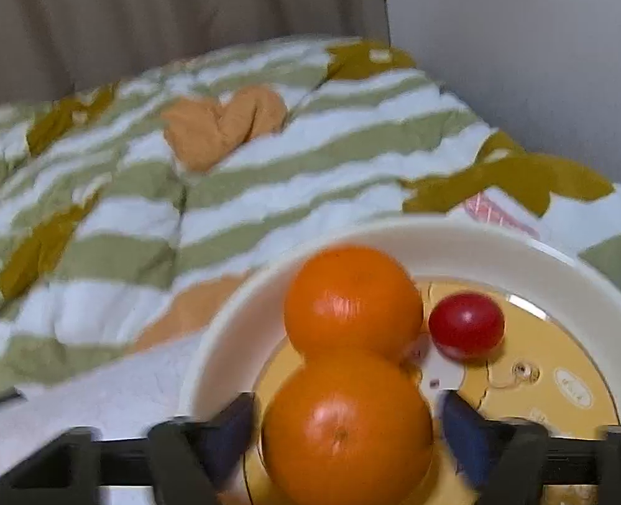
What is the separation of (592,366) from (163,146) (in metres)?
0.617

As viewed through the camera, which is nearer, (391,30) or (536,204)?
(536,204)

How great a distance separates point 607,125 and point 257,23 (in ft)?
3.112

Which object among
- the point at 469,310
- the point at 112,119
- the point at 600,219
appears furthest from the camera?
the point at 112,119

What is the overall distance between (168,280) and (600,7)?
71.7cm

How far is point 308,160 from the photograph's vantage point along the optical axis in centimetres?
66.7

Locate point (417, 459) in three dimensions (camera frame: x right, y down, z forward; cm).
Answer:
(3.2, 6.2, 12.8)

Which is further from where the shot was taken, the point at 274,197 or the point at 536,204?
the point at 274,197

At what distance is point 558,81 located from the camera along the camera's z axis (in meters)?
0.677

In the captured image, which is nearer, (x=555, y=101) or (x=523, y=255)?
(x=523, y=255)

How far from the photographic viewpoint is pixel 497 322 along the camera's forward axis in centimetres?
18.1

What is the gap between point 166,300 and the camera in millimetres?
501

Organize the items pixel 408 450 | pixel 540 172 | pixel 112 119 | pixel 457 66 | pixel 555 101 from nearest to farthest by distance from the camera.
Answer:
pixel 408 450 < pixel 540 172 < pixel 555 101 < pixel 112 119 < pixel 457 66

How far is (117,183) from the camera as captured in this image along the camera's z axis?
60.0 cm

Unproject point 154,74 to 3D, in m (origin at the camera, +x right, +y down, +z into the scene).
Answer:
(-0.369, -0.420, 0.994)

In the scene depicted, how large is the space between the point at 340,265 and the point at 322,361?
0.047 meters

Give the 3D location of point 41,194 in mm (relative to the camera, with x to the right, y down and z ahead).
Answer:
(-455, -106, 688)

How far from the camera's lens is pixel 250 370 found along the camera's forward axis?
0.193 m

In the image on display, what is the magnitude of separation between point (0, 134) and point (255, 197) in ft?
2.331

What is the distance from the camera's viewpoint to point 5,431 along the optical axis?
0.658ft

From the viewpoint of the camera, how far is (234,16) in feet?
3.760

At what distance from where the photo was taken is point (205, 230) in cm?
59.5

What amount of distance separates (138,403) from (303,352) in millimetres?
89
